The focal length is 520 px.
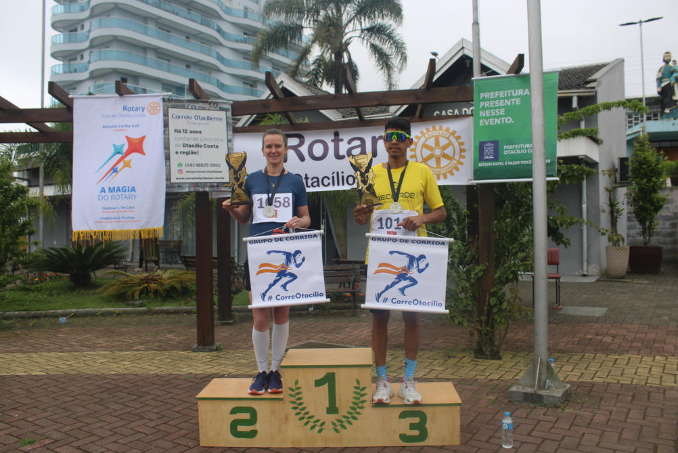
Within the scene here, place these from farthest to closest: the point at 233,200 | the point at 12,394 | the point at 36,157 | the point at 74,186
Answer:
the point at 36,157, the point at 74,186, the point at 12,394, the point at 233,200

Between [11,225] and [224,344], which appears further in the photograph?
[11,225]

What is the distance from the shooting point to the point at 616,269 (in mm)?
13743

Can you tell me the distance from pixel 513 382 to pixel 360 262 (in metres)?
5.81

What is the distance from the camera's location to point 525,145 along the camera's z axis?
526 cm

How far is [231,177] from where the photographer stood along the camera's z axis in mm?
4105

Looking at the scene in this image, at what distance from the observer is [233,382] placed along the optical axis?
4.04 metres

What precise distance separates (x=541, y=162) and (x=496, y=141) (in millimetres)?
933

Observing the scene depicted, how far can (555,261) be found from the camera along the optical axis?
385 inches

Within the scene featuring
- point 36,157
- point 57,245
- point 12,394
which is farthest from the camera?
point 57,245

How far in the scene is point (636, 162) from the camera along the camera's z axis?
14.1 meters

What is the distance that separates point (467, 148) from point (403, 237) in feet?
9.14

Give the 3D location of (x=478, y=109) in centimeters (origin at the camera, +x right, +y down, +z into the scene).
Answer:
(145, -122, 544)

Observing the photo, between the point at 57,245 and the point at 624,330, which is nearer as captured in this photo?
the point at 624,330

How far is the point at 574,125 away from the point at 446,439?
1272 centimetres

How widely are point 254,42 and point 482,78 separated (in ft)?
58.0

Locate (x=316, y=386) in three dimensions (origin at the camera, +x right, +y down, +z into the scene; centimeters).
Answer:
(-16, 113, 369)

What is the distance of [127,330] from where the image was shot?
325 inches

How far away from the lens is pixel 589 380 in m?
5.09

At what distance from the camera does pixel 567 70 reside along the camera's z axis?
16766mm

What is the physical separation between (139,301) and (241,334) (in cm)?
400

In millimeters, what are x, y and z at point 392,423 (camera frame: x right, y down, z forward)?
(376, 1378, 3651)

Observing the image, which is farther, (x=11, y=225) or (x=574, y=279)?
(x=574, y=279)
